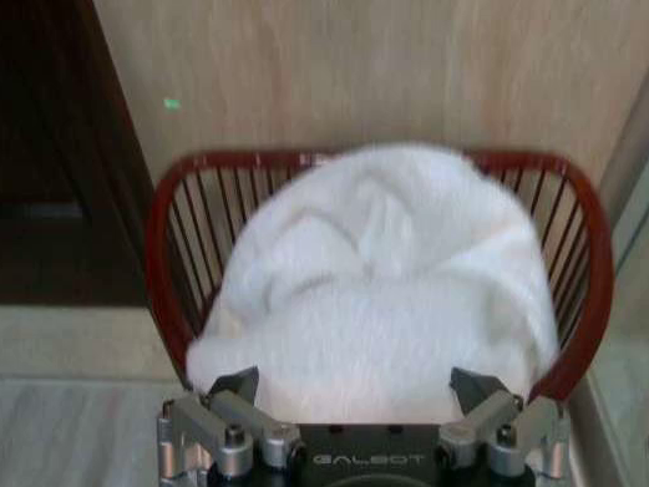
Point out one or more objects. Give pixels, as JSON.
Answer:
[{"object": "hamper", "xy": [170, 232]}, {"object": "towel", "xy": [381, 288]}]

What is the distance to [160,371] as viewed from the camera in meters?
0.737

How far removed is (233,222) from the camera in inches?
18.10

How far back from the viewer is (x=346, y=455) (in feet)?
0.429

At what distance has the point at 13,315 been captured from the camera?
0.810 metres

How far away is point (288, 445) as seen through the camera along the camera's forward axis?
125 mm

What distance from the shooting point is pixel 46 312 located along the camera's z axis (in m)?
0.808

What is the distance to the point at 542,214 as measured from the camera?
43.0cm
